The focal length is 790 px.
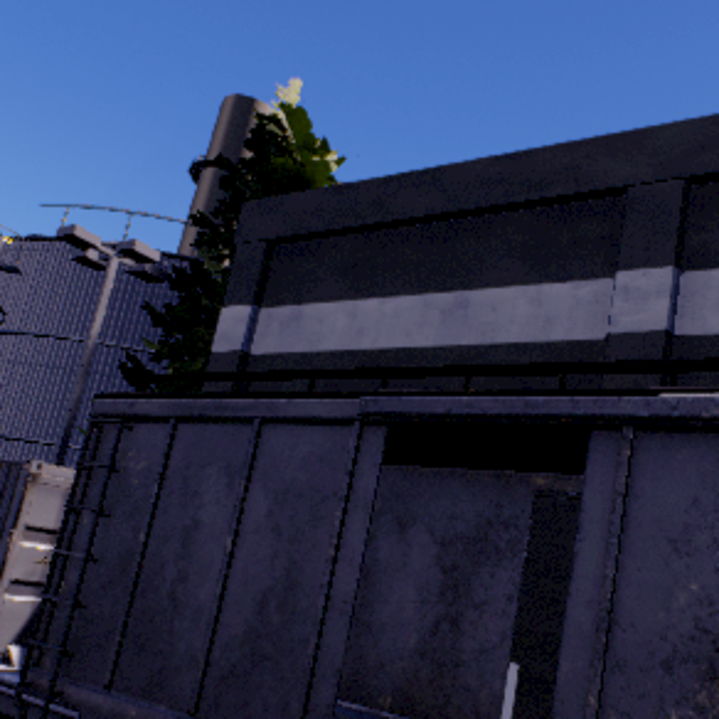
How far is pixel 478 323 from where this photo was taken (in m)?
13.5

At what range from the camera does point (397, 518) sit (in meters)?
10.4

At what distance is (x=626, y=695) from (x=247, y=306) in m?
13.4

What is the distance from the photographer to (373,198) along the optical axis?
15.9 metres

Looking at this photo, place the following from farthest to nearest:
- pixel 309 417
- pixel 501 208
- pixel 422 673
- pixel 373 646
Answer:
pixel 501 208, pixel 373 646, pixel 422 673, pixel 309 417

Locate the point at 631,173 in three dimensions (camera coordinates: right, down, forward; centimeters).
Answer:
(432, -293, 1225)

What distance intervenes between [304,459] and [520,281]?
22.2 ft

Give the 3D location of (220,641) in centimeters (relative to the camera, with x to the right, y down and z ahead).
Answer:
(-129, 270, 763)

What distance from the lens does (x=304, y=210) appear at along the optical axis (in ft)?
56.1

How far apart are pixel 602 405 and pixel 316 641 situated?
325cm

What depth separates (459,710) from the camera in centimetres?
887

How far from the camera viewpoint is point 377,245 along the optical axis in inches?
620

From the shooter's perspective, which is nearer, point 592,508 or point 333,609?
point 592,508

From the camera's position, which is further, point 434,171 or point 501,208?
point 434,171

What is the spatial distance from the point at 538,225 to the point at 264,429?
23.6 feet

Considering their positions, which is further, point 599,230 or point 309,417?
point 599,230

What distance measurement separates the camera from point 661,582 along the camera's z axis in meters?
5.11

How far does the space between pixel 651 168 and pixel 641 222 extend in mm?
895

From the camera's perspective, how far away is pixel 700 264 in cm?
1121

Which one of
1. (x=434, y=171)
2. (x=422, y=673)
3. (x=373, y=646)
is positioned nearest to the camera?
(x=422, y=673)

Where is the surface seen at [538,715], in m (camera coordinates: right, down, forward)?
(2.50, 5.01, 10.39)

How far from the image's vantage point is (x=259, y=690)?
7106mm

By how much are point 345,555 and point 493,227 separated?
27.8ft
